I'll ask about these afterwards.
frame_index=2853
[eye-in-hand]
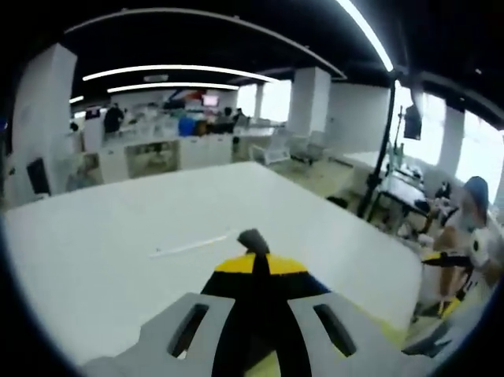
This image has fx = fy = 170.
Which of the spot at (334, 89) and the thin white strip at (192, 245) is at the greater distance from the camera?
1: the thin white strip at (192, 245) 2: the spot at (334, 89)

2

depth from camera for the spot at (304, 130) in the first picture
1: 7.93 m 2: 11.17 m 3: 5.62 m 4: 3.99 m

4

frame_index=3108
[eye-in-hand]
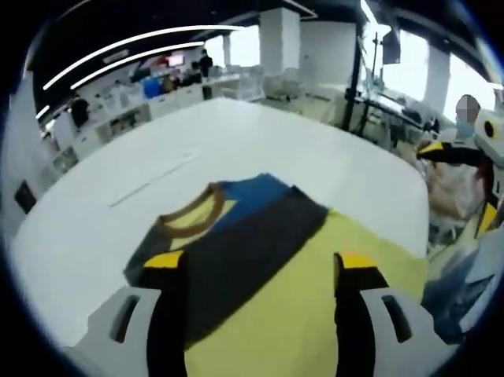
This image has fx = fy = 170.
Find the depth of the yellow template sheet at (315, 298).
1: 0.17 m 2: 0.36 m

1

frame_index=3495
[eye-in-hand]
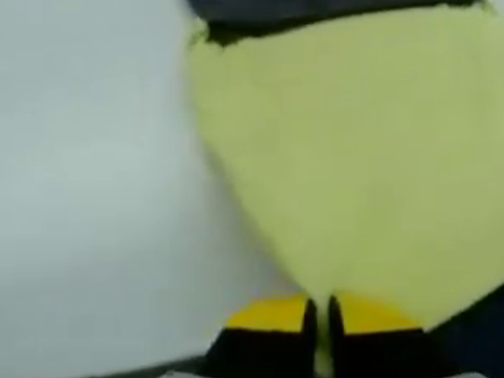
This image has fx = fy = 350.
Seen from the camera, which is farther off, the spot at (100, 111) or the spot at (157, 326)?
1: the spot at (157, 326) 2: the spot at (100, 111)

2

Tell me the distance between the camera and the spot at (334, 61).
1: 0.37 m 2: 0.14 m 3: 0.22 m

3

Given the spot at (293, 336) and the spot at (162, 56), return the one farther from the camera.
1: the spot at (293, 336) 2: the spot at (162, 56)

2

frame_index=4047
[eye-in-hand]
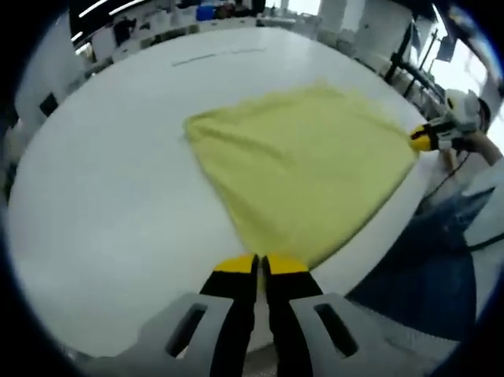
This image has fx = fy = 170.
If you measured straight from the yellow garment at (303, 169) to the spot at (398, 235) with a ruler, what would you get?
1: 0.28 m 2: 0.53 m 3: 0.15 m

3

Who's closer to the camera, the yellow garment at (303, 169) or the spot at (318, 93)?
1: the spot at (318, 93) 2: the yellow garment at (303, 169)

2

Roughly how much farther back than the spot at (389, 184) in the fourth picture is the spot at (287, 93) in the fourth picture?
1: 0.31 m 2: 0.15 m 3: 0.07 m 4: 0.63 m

3

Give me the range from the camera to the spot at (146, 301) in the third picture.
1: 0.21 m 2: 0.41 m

1

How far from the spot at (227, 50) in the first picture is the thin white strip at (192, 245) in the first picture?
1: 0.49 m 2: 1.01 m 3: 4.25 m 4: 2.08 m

3

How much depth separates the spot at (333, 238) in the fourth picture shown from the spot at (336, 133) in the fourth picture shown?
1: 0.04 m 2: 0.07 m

2

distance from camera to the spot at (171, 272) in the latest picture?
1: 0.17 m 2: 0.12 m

2

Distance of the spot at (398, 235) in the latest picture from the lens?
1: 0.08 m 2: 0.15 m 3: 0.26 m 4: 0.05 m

2

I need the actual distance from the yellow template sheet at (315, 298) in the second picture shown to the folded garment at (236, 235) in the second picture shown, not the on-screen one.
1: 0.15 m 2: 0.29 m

1

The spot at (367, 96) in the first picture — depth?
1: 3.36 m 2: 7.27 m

1

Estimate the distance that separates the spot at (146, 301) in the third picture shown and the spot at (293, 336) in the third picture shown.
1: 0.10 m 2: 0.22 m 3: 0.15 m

3

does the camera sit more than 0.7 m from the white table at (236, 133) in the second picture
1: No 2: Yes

1

